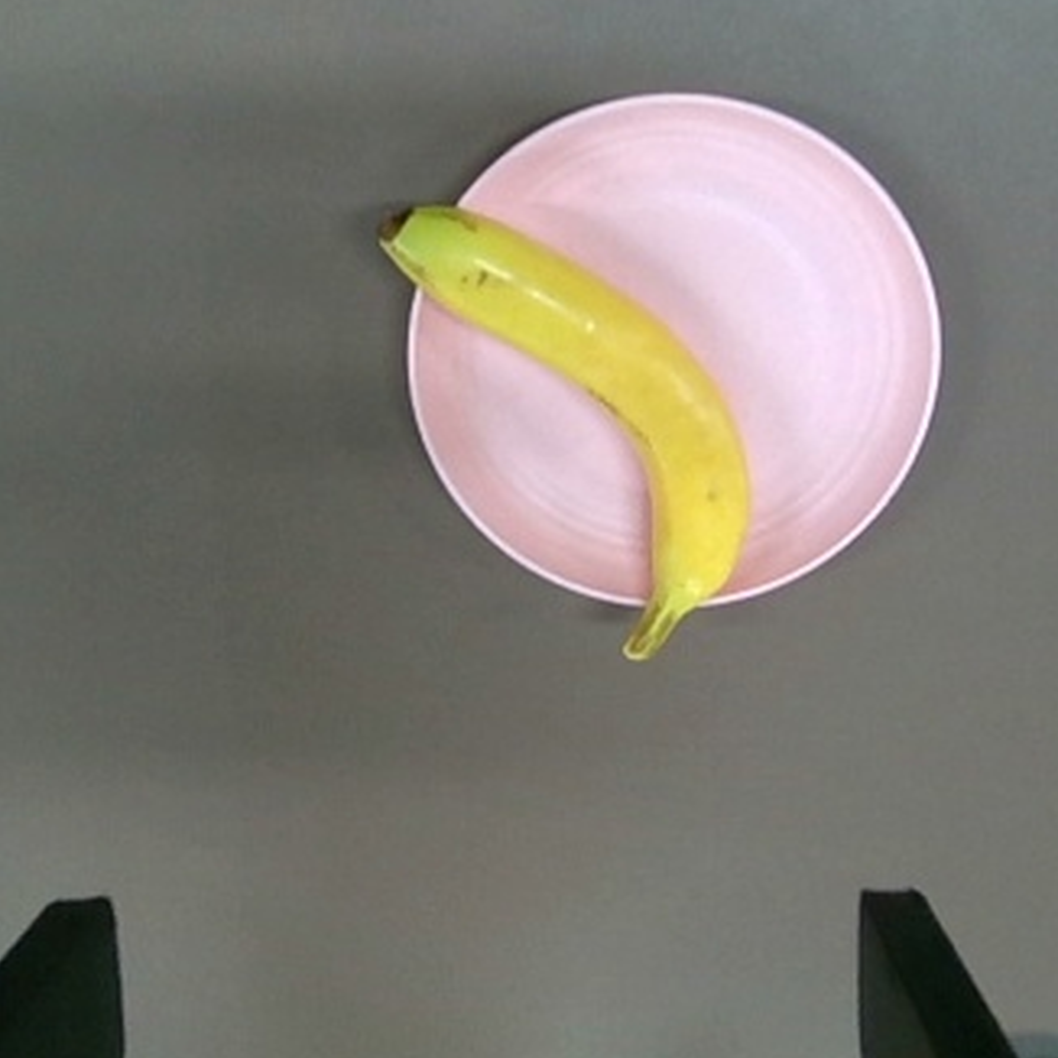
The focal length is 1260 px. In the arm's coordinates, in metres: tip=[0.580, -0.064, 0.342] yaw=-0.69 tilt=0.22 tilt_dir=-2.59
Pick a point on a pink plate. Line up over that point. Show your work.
Pink plate: at (829, 326)
Going straight down, the gripper lands at: (594, 360)
Offset right in the picture ≈ 0.088 m
Offset up in the picture ≈ 0.004 m
Picture right, in the arm's axes = (cos(yaw), sin(yaw)) = (cos(-0.69), sin(-0.69)) = (0.771, -0.637)
Picture up, in the arm's axes = (-sin(yaw), cos(yaw)) = (0.637, 0.771)
Move = offset right × picture right + offset up × picture up = 0.088 × (0.771, -0.637) + 0.004 × (0.637, 0.771) = (0.070, -0.053) m
New position = tip + move = (0.580, -0.064) + (0.070, -0.053) = (0.650, -0.117) m
Distance to move = √(0.070² + (-0.053)²) = 0.088 m
Lined up to begin with (within 0.02 m)? 0.088 ≥ 0.02, so no
